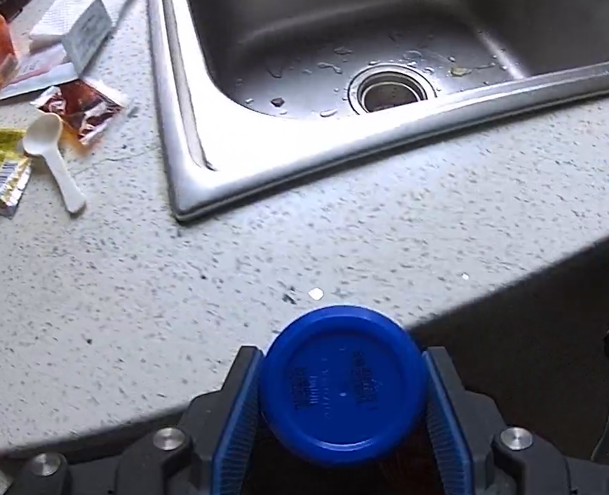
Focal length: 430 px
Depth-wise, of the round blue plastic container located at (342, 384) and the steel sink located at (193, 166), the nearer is the round blue plastic container.
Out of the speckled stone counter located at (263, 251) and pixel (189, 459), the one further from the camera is the speckled stone counter located at (263, 251).
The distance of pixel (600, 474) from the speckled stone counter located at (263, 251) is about 0.163 m.
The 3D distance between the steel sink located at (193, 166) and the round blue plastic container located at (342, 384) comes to 0.150 m.
